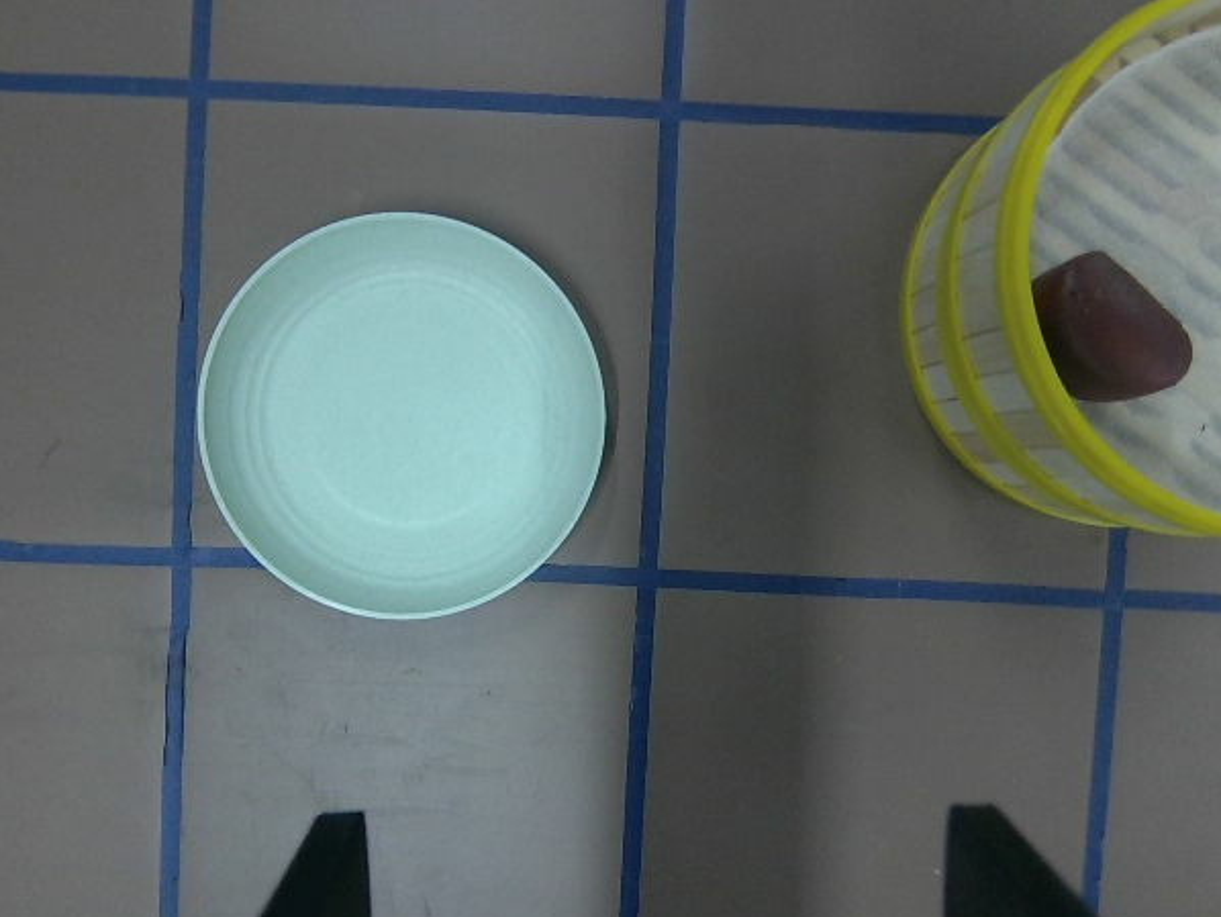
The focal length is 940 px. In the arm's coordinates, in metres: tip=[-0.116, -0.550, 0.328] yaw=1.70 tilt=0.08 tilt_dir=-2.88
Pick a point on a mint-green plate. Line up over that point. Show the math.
Mint-green plate: at (401, 384)
Going straight down, the gripper lands at: (608, 586)
Error right in the picture ≈ -0.105 m
Error up in the picture ≈ 0.105 m
Picture right, in the arm's axes = (cos(yaw), sin(yaw)) = (cos(1.70), sin(1.70)) = (-0.129, 0.992)
Picture up, in the arm's axes = (-sin(yaw), cos(yaw)) = (-0.992, -0.129)
Move = error right * picture right + error up * picture up = -0.105 * (-0.129, 0.992) + 0.105 * (-0.992, -0.129) = (-0.091, -0.118) m
New position = tip + move = (-0.116, -0.550) + (-0.091, -0.118) = (-0.207, -0.668) m
Length of the move = sqrt((-0.091)^2 + (-0.118)^2) = 0.149 m
Lined up to begin with (within 0.02 m)? 0.149 >= 0.02, so no
